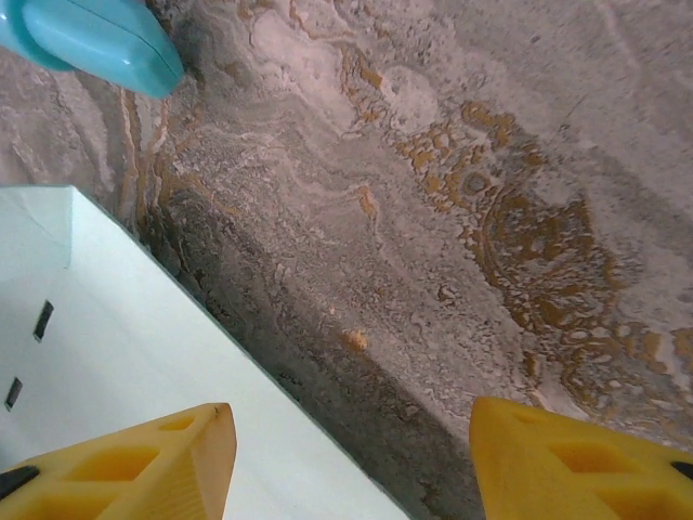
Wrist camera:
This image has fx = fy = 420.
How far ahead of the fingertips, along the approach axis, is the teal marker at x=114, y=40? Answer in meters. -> 0.047m.
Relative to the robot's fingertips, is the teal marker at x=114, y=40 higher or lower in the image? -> Higher.
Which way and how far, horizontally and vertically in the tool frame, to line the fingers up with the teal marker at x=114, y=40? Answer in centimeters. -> 5.8cm left, then 7.7cm up.
